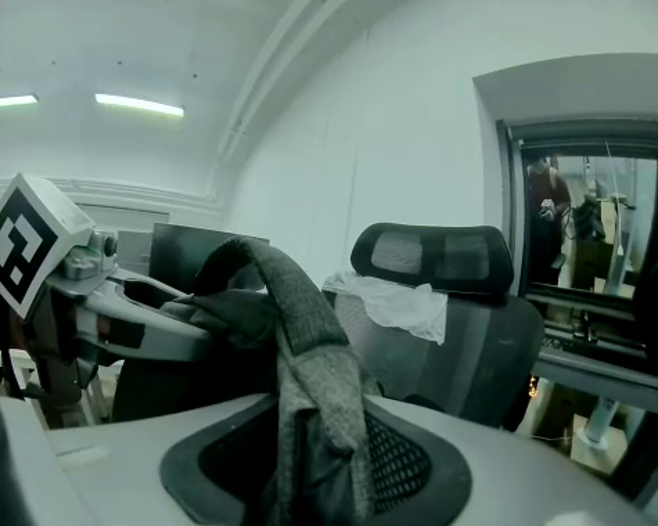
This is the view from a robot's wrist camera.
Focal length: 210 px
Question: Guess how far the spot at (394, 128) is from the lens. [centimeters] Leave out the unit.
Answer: 80.4

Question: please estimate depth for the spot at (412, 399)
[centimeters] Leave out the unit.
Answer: 39.6

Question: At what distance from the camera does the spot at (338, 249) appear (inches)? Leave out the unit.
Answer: 39.3

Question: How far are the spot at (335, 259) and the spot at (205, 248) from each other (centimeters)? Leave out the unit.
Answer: 66.5

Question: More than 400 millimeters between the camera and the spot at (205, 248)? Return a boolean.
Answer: True

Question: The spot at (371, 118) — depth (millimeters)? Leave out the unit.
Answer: 925

